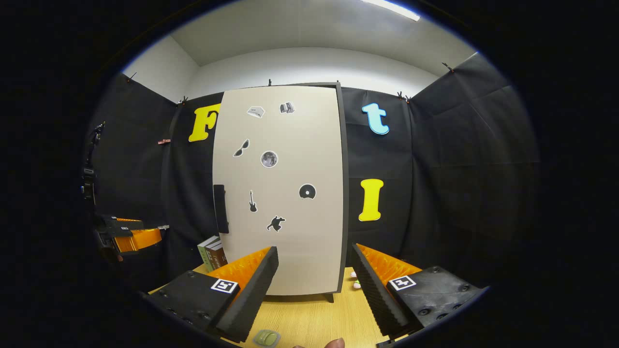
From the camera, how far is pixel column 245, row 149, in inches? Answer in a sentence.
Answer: The z-distance from the camera to pixel column 245, row 149 is 14.5 inches.
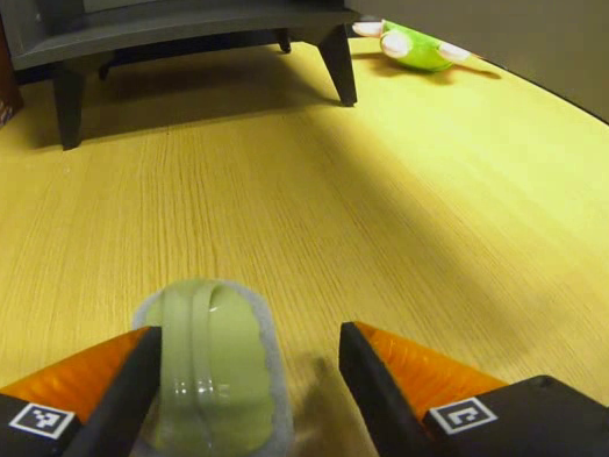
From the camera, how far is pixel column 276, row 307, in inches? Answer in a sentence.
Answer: The z-distance from the camera to pixel column 276, row 307 is 8.8 inches.
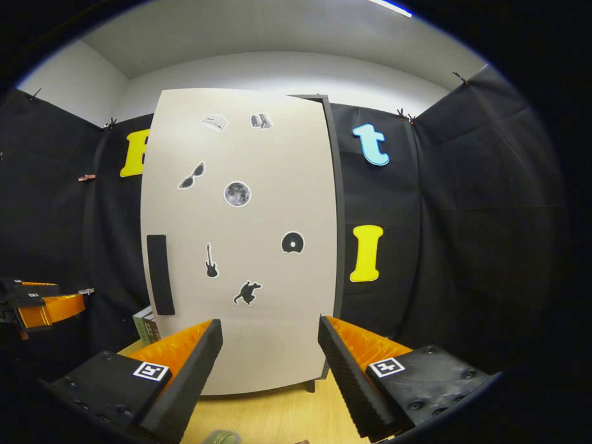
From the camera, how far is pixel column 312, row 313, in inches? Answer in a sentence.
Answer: The z-distance from the camera to pixel column 312, row 313 is 15.1 inches.
